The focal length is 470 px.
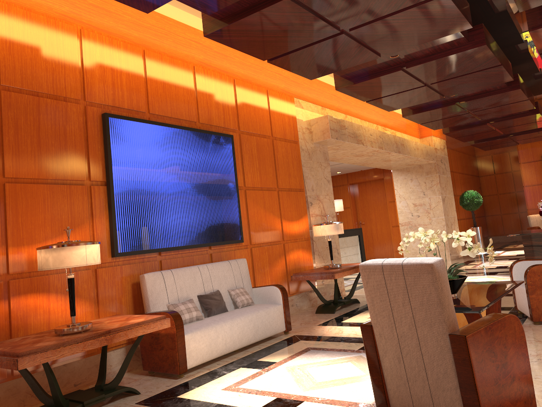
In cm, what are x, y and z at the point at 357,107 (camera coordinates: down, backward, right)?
(-165, -1008, 185)

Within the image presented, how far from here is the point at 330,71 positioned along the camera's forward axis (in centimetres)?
631

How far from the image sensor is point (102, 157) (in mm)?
4704

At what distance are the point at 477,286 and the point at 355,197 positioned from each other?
39.3ft

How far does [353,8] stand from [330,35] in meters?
0.61

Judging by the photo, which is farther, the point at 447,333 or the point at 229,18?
the point at 229,18

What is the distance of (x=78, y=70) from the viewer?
4.63m

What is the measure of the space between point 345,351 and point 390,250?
11.5 metres

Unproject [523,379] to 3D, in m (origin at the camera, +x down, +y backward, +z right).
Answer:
(1.07, -2.59, 1.39)

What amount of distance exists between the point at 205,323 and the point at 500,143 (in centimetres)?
1291

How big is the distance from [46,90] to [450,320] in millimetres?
3873

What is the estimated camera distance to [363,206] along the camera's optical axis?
16.2 metres

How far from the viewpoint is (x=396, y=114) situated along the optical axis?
12.1 metres

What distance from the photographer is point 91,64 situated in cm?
476

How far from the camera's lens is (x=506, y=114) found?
35.6ft

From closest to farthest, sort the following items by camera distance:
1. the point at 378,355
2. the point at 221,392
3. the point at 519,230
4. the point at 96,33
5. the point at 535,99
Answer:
the point at 378,355
the point at 221,392
the point at 96,33
the point at 535,99
the point at 519,230

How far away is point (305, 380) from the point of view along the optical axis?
12.3 feet

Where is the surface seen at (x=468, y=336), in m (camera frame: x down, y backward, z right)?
(0.76, -2.36, 0.99)

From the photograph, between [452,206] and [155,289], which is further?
[452,206]

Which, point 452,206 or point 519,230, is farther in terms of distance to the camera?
point 519,230

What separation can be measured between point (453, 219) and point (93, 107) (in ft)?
37.9

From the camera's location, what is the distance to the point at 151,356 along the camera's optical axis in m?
4.37

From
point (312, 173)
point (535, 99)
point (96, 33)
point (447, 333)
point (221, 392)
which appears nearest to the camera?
point (447, 333)
